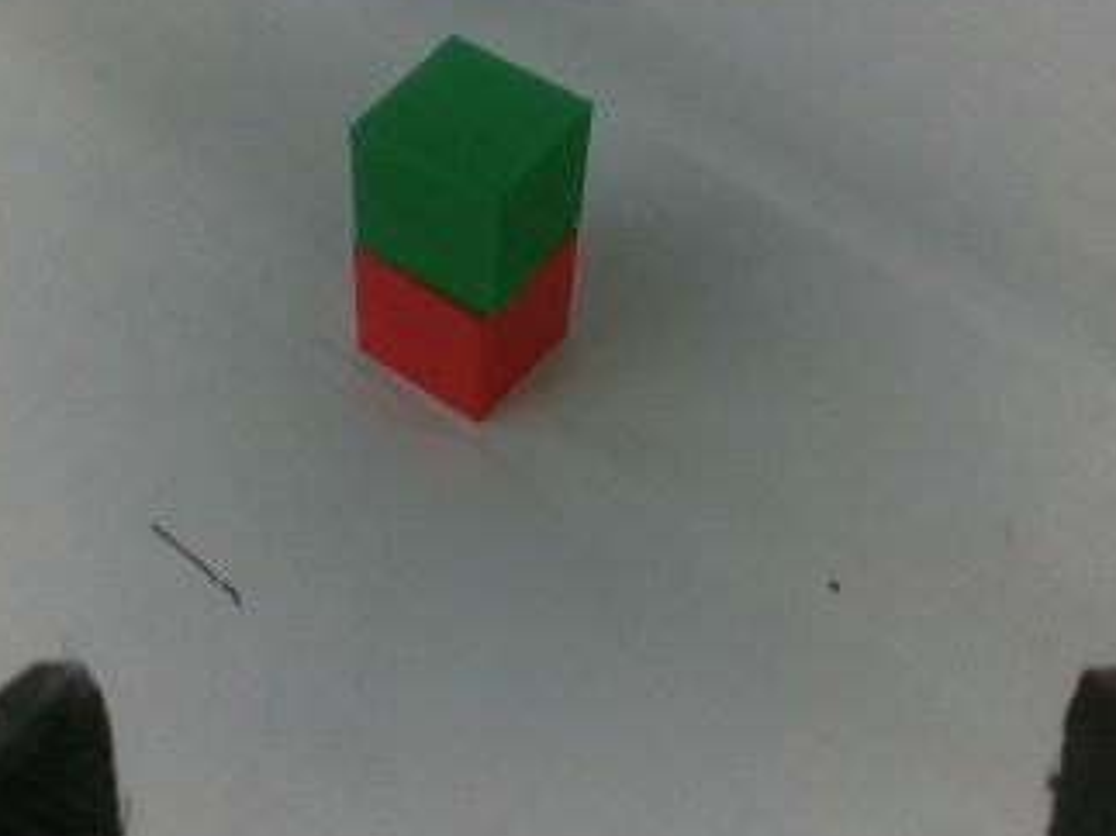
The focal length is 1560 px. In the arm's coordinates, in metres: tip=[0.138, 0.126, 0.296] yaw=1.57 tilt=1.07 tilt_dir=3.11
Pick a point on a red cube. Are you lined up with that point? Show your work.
Red cube: at (464, 354)
Spot straight below the gripper: below the image
Gap right in the image ≈ -0.007 m
Gap up in the image ≈ 0.259 m
Image right, in the arm's axes = (cos(yaw), sin(yaw)) = (cos(1.57), sin(1.57)) = (0.001, 1.000)
Image up, in the arm's axes = (-sin(yaw), cos(yaw)) = (-1.000, 0.001)
Move = gap right × image right + gap up × image up = -0.007 × (0.001, 1.000) + 0.259 × (-1.000, 0.001) = (-0.259, -0.007) m
Target = tip + move = (0.138, 0.126) + (-0.259, -0.007) = (-0.121, 0.119) m
Distance to move = √((-0.259)² + (-0.007)²) = 0.259 m
Lined up (within 0.02 m)? 0.259 ≥ 0.02, so no
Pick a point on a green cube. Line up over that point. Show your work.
Green cube: at (475, 139)
Spot straight below the gripper: below the image
Gap right in the image ≈ -0.007 m
Gap up in the image ≈ 0.268 m
Image right, in the arm's axes = (cos(yaw), sin(yaw)) = (cos(1.57), sin(1.57)) = (0.001, 1.000)
Image up, in the arm's axes = (-sin(yaw), cos(yaw)) = (-1.000, 0.001)
Move = gap right × image right + gap up × image up = -0.007 × (0.001, 1.000) + 0.268 × (-1.000, 0.001) = (-0.268, -0.007) m
Target = tip + move = (0.138, 0.126) + (-0.268, -0.007) = (-0.130, 0.119) m
Distance to move = √((-0.268)² + (-0.007)²) = 0.268 m
Lined up before moving (within 0.02 m)? 0.268 ≥ 0.02, so no
